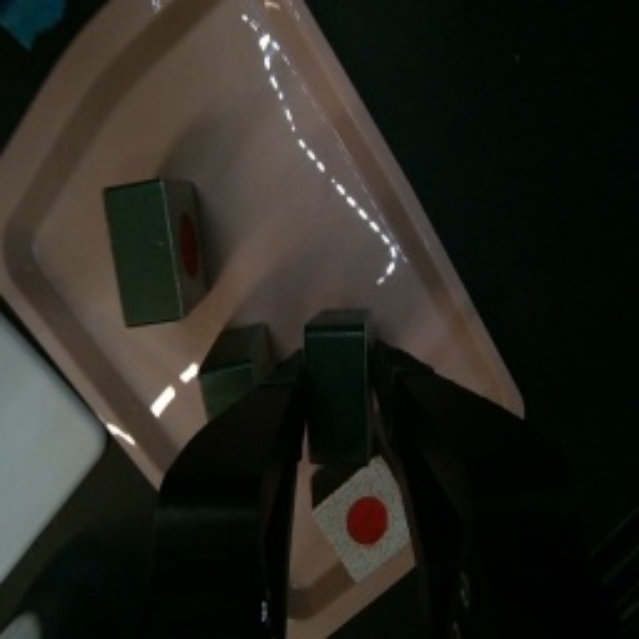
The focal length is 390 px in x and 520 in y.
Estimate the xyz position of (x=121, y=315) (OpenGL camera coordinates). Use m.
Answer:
(-0.089, 0.002, -0.172)

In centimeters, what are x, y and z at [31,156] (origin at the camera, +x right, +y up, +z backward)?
(-11.4, 4.8, -15.1)

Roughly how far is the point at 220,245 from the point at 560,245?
0.517 ft

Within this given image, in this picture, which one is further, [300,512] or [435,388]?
[300,512]

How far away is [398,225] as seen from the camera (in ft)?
0.567

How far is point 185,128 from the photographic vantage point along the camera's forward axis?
0.161 metres

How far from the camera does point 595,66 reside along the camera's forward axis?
0.560 feet

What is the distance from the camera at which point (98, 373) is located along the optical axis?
0.171m

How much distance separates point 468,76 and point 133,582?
0.791 ft

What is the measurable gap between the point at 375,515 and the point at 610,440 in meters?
0.131

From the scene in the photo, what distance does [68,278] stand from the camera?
0.167m

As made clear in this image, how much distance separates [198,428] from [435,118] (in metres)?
0.150

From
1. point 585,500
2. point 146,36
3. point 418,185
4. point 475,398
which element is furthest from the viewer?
point 585,500

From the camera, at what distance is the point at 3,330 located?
168mm

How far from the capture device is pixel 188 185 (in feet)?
0.512

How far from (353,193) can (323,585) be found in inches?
5.85

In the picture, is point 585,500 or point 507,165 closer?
point 507,165

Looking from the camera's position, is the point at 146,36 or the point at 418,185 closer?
the point at 146,36

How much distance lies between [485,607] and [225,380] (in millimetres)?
98

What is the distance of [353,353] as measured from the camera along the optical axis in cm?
12.3

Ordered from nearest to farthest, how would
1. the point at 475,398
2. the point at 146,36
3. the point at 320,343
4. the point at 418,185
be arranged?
the point at 475,398, the point at 320,343, the point at 146,36, the point at 418,185

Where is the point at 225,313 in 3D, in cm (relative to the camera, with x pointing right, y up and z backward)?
(-4.3, 0.2, -17.6)

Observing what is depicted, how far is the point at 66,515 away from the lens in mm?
188
